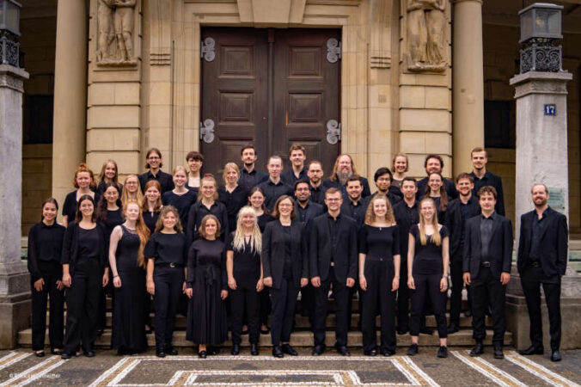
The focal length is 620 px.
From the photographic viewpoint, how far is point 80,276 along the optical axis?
7.51 m

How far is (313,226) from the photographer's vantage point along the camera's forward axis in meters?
7.56

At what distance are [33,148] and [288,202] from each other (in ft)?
33.3

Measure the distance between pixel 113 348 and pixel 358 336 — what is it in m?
3.05

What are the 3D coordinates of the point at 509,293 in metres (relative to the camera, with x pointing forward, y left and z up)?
(8.27, -2.91, -1.33)

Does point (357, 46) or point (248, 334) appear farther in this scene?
point (357, 46)

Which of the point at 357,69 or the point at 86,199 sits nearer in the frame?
the point at 86,199

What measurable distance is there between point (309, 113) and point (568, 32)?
25.9 ft

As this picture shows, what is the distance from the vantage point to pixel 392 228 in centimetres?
753

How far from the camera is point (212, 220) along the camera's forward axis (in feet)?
24.5

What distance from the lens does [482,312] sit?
757 centimetres

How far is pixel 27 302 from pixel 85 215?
5.38 feet

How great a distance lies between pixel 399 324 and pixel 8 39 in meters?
6.47

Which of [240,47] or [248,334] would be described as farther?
[240,47]

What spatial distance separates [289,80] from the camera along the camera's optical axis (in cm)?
1164

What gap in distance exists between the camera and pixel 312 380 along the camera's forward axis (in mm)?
6348

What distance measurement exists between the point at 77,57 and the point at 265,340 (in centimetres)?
648

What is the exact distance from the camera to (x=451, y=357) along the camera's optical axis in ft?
24.4

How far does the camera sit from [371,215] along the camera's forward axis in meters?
7.55

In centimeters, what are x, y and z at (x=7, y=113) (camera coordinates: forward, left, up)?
(837, 381, 107)

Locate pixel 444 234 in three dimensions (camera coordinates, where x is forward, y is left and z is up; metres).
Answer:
(7.59, -1.88, -0.50)
